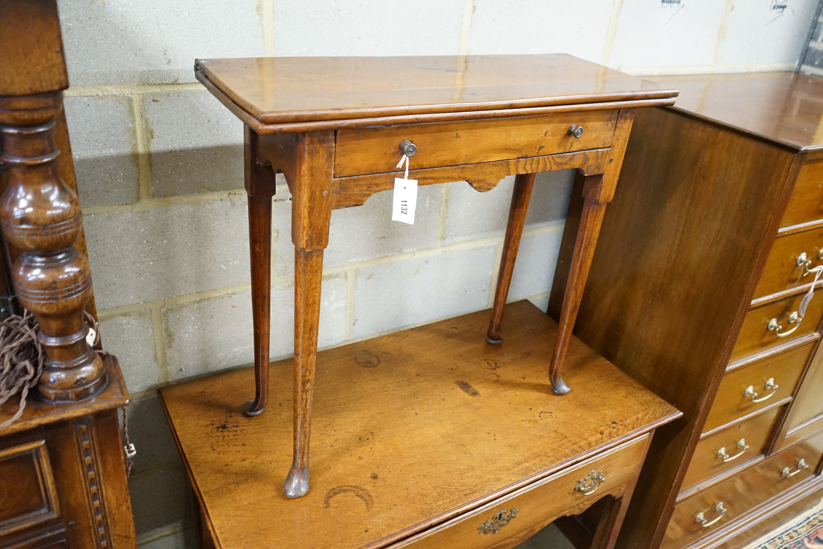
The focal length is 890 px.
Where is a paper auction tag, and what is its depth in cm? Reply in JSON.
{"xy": [404, 196], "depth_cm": 143.4}
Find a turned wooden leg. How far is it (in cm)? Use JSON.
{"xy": [308, 285], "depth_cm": 142.9}
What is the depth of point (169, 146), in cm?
164.6
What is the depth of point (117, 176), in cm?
161.6
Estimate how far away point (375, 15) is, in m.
1.742
